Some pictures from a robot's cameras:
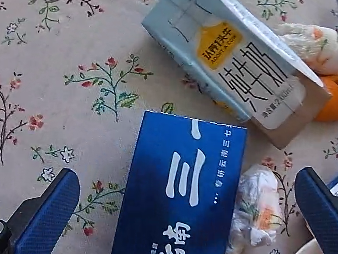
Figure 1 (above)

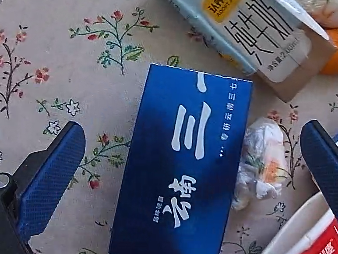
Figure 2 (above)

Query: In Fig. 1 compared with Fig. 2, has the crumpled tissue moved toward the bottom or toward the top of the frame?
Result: toward the bottom
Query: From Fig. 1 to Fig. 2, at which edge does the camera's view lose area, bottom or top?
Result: top
